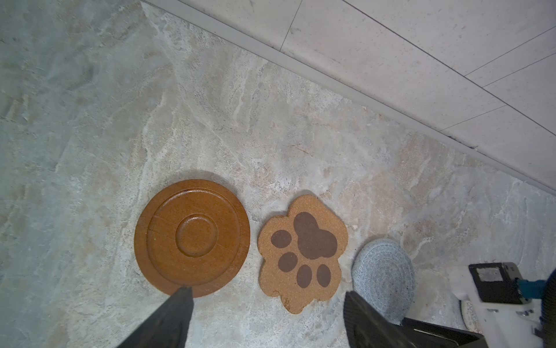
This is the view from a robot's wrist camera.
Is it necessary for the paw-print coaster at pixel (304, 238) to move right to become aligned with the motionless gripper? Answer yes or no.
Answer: No.
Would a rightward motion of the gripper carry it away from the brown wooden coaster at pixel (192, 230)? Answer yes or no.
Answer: Yes.
